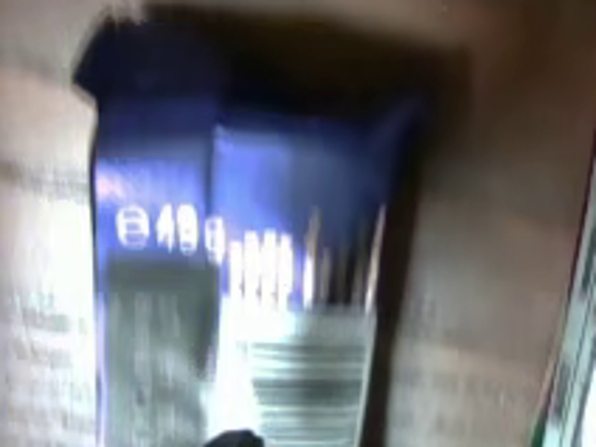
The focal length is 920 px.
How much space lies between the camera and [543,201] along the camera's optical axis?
0.111 meters

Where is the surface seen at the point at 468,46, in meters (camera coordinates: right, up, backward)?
(0.020, 0.021, -0.106)

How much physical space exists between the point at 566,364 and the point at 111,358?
5.1 centimetres

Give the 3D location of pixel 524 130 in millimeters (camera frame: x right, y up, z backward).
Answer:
(28, 11, -108)

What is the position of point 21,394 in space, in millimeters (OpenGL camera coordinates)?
(-38, -24, -142)

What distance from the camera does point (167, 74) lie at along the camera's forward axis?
10.5cm

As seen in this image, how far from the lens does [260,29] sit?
112 mm

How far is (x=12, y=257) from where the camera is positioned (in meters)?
0.133

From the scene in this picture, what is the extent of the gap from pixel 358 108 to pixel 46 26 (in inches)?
1.58

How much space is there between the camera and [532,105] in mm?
107

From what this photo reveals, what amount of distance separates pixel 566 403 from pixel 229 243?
0.041 meters

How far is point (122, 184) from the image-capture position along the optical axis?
103 mm

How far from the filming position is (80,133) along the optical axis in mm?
123

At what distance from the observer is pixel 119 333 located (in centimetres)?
10.9

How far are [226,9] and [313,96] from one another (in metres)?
0.015

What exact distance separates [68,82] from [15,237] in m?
0.024

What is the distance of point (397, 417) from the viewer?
0.129 meters
